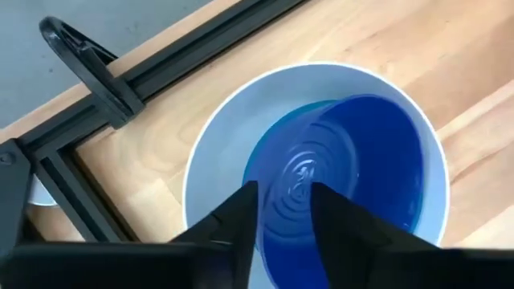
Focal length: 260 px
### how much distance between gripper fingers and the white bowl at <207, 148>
About 7.6 cm

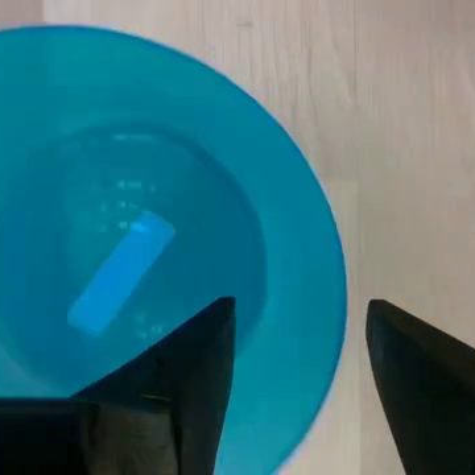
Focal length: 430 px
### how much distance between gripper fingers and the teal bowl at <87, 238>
About 7.3 cm

